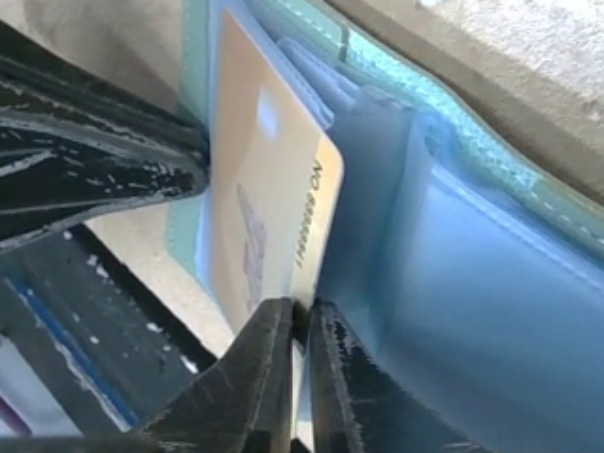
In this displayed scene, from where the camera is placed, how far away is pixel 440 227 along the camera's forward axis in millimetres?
131

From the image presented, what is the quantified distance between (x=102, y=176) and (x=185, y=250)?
4.6 centimetres

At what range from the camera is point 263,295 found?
0.165 metres

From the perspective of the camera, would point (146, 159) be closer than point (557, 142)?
No

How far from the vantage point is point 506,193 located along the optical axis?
0.123 meters

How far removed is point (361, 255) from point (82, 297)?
177 millimetres

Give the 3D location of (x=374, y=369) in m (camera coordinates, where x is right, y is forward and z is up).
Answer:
(0.010, 0.104, -0.020)

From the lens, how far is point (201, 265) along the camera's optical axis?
0.211m

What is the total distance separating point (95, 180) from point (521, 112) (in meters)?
0.104

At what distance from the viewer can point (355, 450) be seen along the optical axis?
0.080 meters

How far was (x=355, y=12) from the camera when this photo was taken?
0.142 m

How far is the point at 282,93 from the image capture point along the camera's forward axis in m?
0.143

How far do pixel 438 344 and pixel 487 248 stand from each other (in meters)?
0.025

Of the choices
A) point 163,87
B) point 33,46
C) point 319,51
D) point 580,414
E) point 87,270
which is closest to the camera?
point 580,414

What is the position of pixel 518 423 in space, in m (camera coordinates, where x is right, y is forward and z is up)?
(0.040, 0.135, -0.036)

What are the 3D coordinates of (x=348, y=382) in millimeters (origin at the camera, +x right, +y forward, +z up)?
(6, 103, -22)

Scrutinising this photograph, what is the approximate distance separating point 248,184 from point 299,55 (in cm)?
3.2

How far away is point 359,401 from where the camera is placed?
0.094 meters

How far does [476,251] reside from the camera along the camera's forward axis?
12.8 cm

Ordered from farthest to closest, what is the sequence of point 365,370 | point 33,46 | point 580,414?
1. point 33,46
2. point 580,414
3. point 365,370

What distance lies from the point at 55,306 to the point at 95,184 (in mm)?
157

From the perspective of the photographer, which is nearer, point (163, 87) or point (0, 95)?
point (0, 95)

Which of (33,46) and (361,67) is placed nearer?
(361,67)
